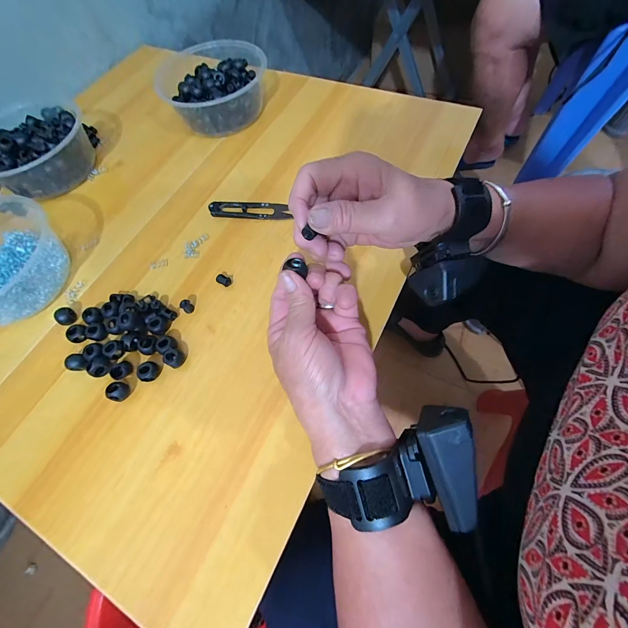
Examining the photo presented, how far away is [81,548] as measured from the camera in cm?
21.6

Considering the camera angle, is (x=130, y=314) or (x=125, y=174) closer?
(x=130, y=314)

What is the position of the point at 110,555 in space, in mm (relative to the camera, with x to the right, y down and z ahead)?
(-142, 169, 214)

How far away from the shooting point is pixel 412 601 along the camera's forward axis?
16.5 centimetres

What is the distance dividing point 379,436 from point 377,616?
0.297ft

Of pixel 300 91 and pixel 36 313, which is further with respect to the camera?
pixel 300 91

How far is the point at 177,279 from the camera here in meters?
0.314

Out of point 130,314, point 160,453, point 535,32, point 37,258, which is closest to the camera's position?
point 160,453

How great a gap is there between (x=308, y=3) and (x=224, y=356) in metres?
1.015

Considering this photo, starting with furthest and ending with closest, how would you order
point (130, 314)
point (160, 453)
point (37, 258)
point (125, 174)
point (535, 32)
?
point (535, 32)
point (125, 174)
point (37, 258)
point (130, 314)
point (160, 453)

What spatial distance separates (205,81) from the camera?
0.380m

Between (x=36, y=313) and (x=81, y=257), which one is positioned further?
(x=81, y=257)

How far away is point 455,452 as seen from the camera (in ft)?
0.584

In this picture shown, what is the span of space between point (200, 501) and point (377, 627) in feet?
0.450

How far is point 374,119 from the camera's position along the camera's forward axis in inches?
15.61

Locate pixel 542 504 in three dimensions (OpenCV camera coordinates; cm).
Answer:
(12.9, 10.8, 17.4)

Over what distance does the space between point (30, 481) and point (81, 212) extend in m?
0.286

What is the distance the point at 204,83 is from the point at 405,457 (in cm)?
46.0

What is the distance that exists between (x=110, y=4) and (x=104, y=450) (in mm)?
635

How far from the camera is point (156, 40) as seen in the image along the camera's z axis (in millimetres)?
537

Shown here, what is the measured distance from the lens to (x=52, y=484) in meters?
0.239

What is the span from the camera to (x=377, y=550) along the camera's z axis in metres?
0.173

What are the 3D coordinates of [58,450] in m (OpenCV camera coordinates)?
(-0.211, 0.112, 0.253)
